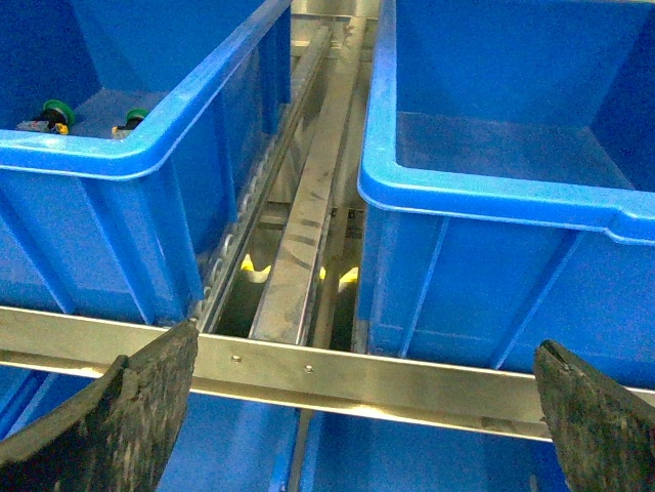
Question: How far off is point (118, 379) from point (120, 338)? I need it in m.
Answer: roughly 0.246 metres

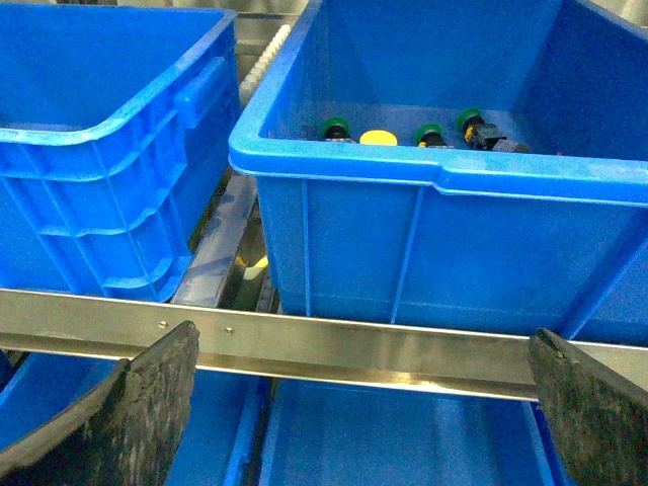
Question: How far off is point (519, 264) from point (321, 262)? I need it in m.
Answer: roughly 0.126 metres

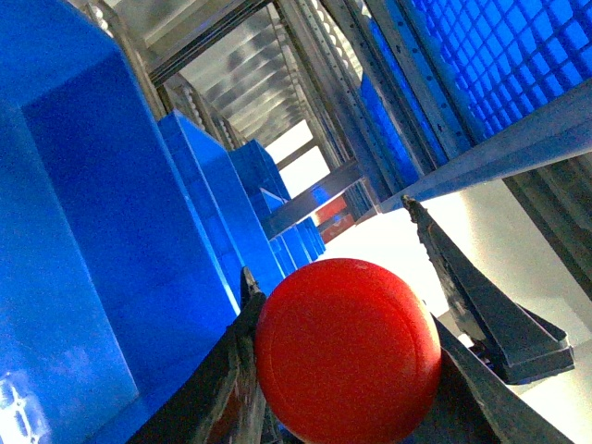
Question: How far off is point (256, 233) from point (124, 351)? I need it in m.
Answer: roughly 0.508 metres

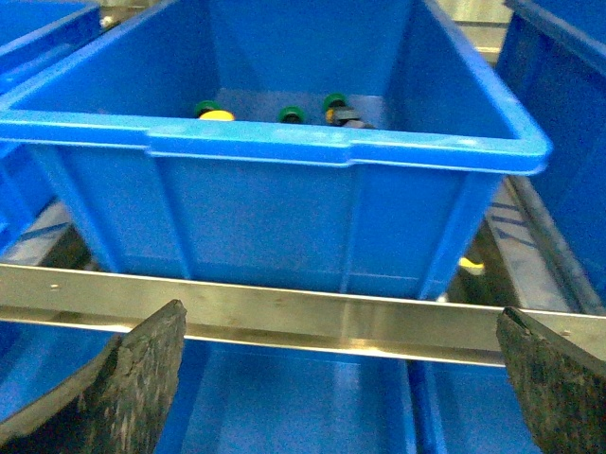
Question: How far off is point (385, 161) from point (208, 60)? I need it in m.
Answer: roughly 0.488 metres

